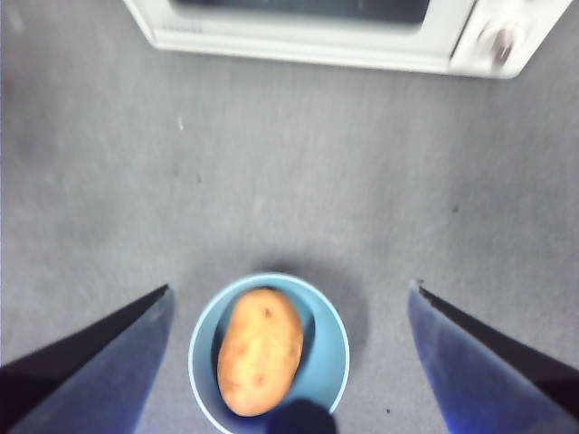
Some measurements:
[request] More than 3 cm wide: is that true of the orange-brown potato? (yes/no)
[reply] Yes
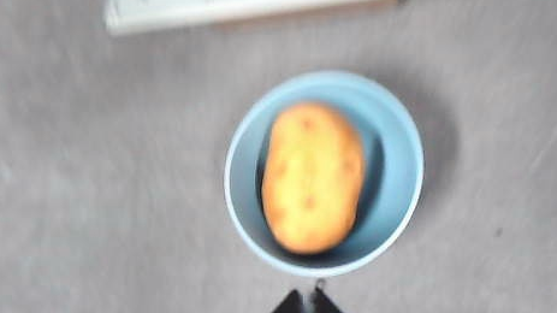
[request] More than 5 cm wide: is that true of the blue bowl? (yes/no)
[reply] Yes
